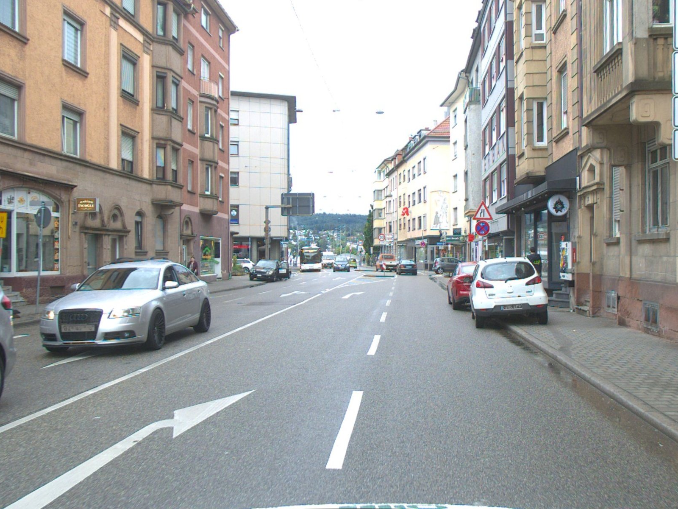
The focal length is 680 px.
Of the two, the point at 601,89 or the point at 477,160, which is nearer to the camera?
the point at 601,89

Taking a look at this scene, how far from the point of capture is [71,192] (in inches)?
982

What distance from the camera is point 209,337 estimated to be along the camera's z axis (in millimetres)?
13574

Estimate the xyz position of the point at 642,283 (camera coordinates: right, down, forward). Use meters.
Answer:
(5.98, 0.55, 13.33)

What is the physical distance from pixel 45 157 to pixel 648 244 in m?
19.0

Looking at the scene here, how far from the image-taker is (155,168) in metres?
32.9

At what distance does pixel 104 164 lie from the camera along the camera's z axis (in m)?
27.7

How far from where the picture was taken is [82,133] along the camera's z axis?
26.2 meters

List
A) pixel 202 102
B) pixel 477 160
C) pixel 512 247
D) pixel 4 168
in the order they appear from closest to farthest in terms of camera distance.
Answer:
pixel 4 168 < pixel 512 247 < pixel 202 102 < pixel 477 160

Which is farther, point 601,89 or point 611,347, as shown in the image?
point 601,89

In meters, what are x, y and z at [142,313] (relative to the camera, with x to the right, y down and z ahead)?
(-3.18, 0.91, 11.14)

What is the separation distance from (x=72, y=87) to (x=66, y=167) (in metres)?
2.83

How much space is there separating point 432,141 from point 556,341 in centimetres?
6581

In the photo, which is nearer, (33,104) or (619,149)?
(619,149)

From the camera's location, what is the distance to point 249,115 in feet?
236

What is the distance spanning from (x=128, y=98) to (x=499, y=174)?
56.8 feet

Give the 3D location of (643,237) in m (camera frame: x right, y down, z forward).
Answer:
(5.95, -0.32, 13.24)

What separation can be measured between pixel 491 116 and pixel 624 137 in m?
22.4

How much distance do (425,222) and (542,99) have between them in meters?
55.1

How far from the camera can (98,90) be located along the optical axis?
27115 millimetres

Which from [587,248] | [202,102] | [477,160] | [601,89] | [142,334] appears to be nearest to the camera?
[142,334]

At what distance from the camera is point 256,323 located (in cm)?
1663

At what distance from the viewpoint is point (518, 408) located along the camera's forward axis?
7.23 meters
